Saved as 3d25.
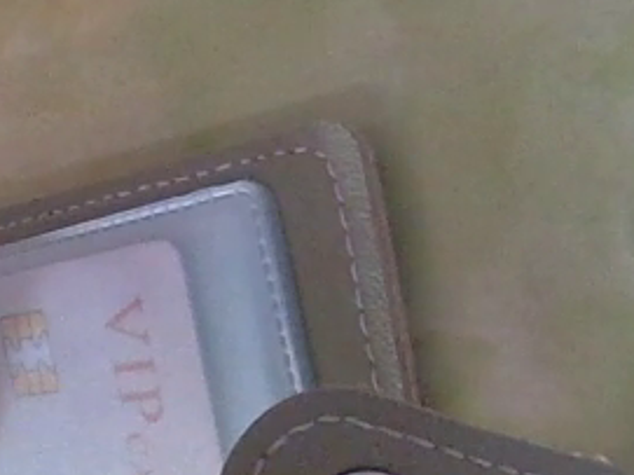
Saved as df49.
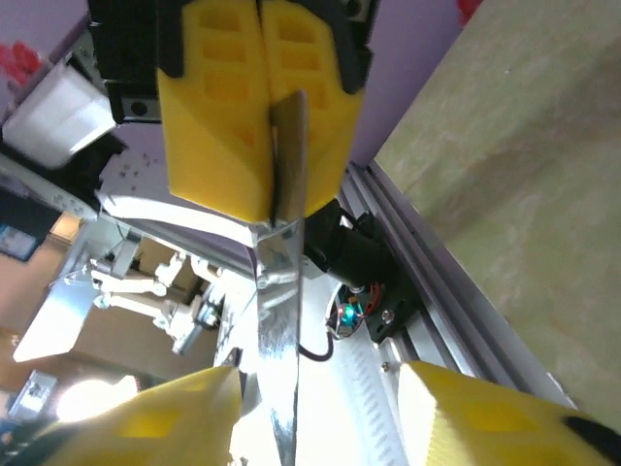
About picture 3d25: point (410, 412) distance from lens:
3.5 inches.
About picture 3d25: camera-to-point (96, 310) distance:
4.5 inches.
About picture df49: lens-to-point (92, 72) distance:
9.5 inches.
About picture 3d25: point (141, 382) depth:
4.4 inches.
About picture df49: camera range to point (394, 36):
24.9 inches.
